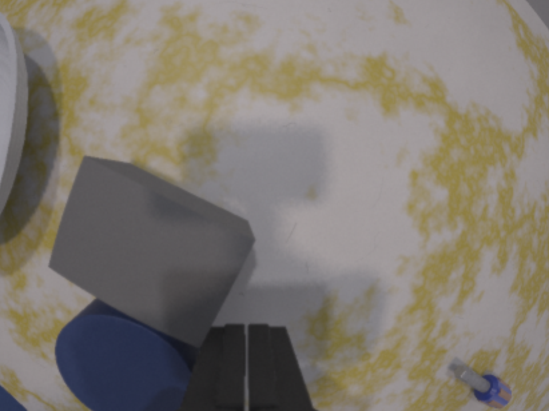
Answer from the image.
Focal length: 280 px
fingers to the block how far
Answer in a sentence. From the end effector fingertips to the block it is 4.3 cm.
What's the left-right, up-down, front-back correction to get the jaws on the cylinder? Answer in a sentence. The fingertips will meet the cylinder after a gripper-frame move of 3.5 cm to the left, 0.1 cm down and 1.4 cm back.
Lateral offset, tool tip to the screwdriver seen at 485,387? Answer in a sentence. The left/right displacement of the screwdriver seen at 485,387 relative to the tool tip is 14.9 cm to the right.
I'm teleoperating. How do I nudge the gripper in its own frame to get to the point at 194,39? Answer in a sentence. In the tool frame, the point at 194,39 is offset from the fingertips by 2.0 cm to the left, 10.3 cm up and 2.9 cm forward.
